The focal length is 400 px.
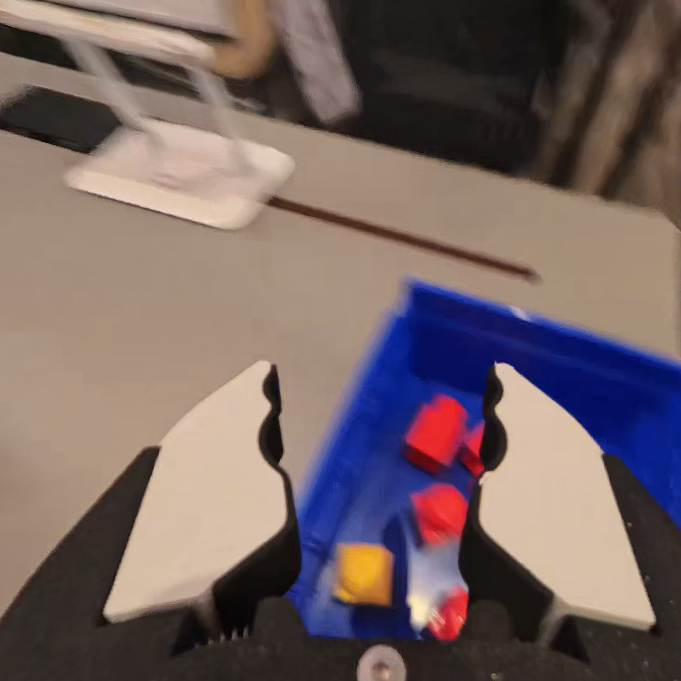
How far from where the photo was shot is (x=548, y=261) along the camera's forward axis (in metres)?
0.46

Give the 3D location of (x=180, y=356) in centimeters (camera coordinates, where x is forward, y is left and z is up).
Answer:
(40.0, 14.6, -1.9)

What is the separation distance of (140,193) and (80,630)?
571 mm

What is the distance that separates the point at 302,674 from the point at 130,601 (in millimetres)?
30

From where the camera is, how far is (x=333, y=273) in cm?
45.9

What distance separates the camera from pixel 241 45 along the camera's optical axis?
0.39 metres

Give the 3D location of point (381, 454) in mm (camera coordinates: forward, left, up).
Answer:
(324, -36, -96)

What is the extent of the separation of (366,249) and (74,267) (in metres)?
0.31

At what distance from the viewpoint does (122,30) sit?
0.42m

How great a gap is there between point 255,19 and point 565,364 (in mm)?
370

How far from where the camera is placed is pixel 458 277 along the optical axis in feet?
1.47

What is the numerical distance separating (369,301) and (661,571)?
38.3cm

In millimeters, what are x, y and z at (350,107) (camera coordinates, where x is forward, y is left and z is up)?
(1749, -60, 901)

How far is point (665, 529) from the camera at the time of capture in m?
0.06

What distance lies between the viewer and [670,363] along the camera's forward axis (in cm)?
24.4

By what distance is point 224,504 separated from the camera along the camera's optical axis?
7.5cm

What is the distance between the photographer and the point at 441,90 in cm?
112.4

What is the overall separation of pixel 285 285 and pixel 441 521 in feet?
0.98
